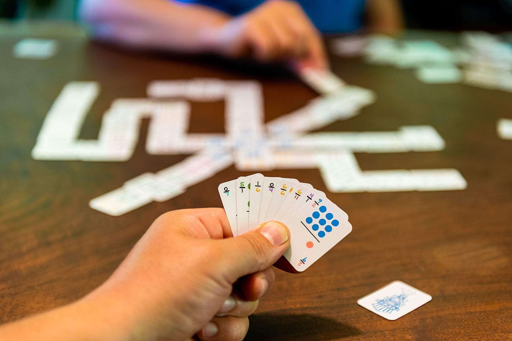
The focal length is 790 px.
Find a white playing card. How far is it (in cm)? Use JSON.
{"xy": [314, 231], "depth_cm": 66.5}
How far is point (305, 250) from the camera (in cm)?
66.5
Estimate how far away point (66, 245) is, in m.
0.773
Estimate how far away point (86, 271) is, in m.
0.729
